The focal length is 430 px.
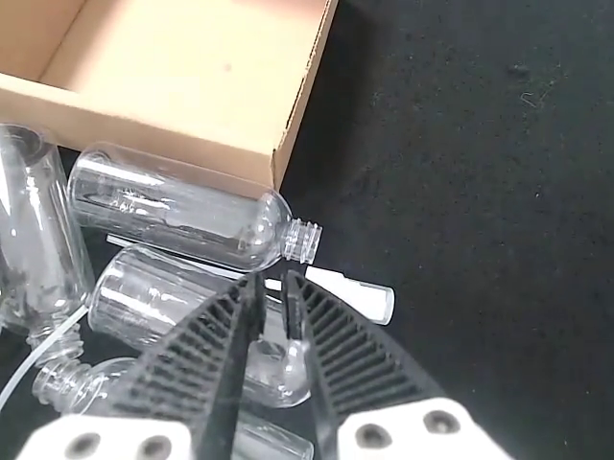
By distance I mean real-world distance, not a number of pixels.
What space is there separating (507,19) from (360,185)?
0.494 feet

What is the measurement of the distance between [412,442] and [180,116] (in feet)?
0.707

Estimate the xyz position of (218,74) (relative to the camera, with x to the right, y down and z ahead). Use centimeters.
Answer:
(-4.9, -8.8, 25.5)

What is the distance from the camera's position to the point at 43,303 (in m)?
0.175

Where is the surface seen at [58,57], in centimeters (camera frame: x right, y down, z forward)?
(-14.3, -9.8, 25.6)

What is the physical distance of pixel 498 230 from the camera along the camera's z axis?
0.226 meters

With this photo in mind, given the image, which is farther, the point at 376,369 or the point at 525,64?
the point at 525,64

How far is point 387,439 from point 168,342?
53 mm

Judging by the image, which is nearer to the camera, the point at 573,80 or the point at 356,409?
the point at 356,409

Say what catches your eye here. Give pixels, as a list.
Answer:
- box wall (162, 115)

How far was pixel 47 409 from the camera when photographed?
0.193m

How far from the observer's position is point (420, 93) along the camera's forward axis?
254 mm

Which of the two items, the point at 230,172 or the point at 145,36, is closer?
the point at 230,172

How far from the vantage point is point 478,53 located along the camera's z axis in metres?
0.265

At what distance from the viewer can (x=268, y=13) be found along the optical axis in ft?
0.878

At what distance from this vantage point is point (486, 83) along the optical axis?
0.258 meters

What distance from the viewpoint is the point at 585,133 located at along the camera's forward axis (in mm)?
247

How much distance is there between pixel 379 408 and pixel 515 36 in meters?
0.267
